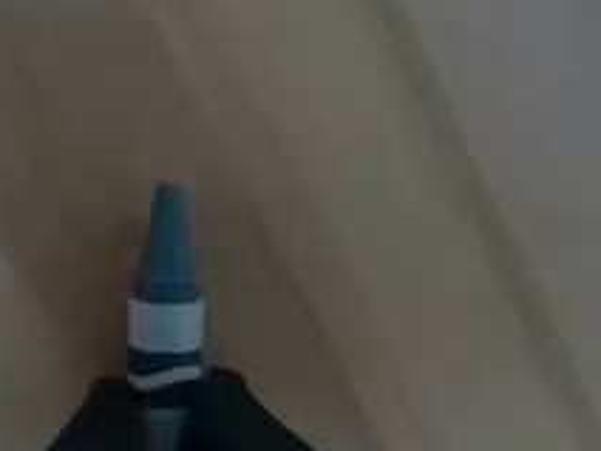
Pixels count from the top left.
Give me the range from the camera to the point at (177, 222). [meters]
0.10 m
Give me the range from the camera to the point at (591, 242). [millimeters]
121 mm
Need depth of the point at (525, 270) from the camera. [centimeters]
12 cm
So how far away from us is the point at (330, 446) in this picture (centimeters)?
12 cm
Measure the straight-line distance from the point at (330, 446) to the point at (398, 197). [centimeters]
3 cm
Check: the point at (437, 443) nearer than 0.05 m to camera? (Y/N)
N
